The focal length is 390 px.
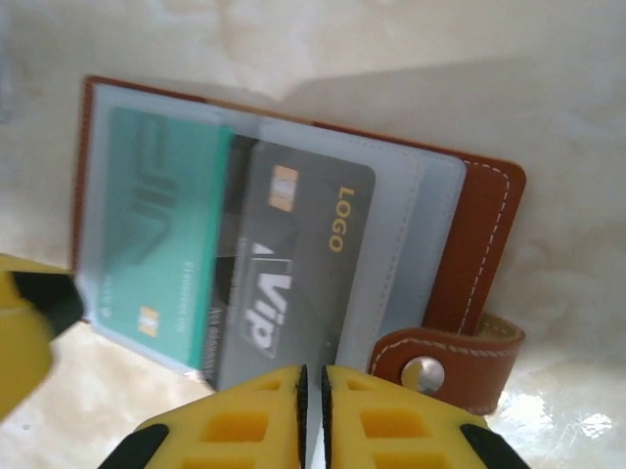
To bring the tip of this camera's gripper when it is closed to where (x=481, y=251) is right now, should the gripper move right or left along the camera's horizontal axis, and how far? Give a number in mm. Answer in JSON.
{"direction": "right", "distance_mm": 41}

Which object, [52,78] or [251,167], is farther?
[52,78]

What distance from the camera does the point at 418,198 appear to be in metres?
0.080

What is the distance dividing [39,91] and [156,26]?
0.070m

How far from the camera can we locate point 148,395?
168mm

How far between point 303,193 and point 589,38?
0.251ft

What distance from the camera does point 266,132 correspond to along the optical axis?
103mm

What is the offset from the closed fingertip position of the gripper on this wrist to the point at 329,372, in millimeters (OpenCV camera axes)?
(3, -6, -10)

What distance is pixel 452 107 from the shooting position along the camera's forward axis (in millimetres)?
103

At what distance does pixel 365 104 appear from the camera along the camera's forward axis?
0.368 feet

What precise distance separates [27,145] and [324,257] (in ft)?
0.535

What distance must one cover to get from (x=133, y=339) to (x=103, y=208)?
51 millimetres

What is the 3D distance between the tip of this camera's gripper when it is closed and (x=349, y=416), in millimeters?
28

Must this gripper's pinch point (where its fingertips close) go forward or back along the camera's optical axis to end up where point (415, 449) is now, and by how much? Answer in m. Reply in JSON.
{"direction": "back", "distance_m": 0.036}

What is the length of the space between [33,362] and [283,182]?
67 millimetres

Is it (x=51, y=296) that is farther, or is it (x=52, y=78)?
(x=52, y=78)

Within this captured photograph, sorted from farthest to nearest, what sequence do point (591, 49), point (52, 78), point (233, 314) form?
1. point (52, 78)
2. point (233, 314)
3. point (591, 49)

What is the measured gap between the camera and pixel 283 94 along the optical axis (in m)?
0.122

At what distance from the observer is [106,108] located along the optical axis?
0.135 meters

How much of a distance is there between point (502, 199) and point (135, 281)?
12.4cm

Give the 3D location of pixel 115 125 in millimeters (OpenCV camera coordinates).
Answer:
(-69, -40, 134)

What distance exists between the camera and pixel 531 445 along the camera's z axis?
10.8 centimetres

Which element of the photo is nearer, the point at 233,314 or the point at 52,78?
the point at 233,314

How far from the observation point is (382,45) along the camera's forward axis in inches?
4.24

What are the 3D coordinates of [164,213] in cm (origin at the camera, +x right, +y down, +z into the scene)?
(-5.0, -0.8, 12.9)

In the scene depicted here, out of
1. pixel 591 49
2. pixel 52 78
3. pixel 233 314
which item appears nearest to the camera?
pixel 591 49

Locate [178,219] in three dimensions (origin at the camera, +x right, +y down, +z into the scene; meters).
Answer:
(-0.044, -0.006, 0.126)
